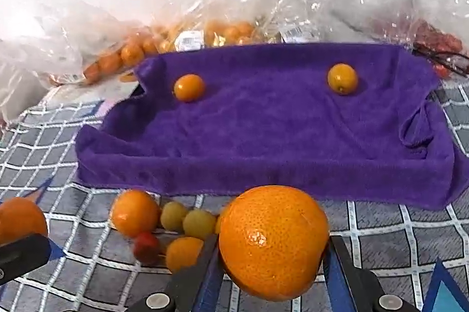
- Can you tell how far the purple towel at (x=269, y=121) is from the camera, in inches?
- 12.4 in
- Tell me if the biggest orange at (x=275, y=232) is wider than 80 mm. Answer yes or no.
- No
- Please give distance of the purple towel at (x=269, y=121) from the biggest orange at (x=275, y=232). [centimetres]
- 22.5 cm
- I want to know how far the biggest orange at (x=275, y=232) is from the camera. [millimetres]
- 100 mm
